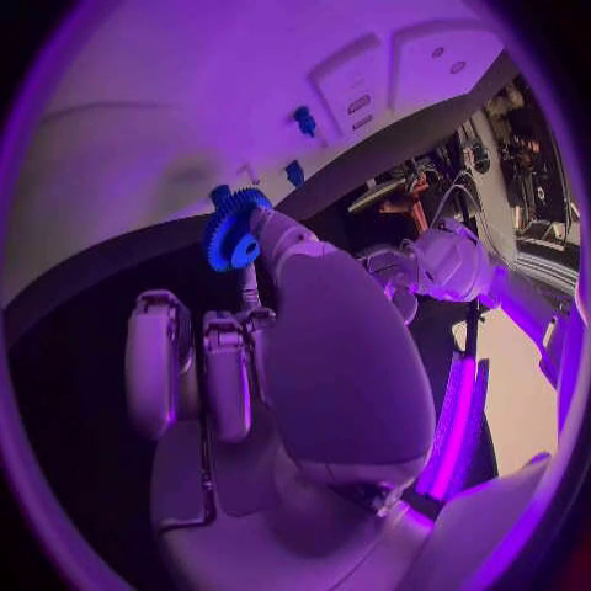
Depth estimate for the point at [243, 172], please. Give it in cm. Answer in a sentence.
The point at [243, 172] sits 15 centimetres from the camera.

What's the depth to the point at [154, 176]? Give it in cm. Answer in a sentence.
The z-distance from the camera to the point at [154, 176] is 9 centimetres.

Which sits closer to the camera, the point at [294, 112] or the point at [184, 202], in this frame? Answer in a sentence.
In the comparison between the point at [294, 112] and the point at [184, 202], the closer to the camera is the point at [294, 112].

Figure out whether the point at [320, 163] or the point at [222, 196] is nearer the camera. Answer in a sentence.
In the comparison between the point at [222, 196] and the point at [320, 163], the closer to the camera is the point at [222, 196].

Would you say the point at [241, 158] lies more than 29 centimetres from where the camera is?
no

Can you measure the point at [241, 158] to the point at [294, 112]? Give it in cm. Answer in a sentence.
The point at [294, 112] lies at a distance from the point at [241, 158] of about 6 centimetres.

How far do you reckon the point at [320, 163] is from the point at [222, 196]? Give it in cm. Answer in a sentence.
distance from the point at [320, 163] to the point at [222, 196] is roughly 16 centimetres

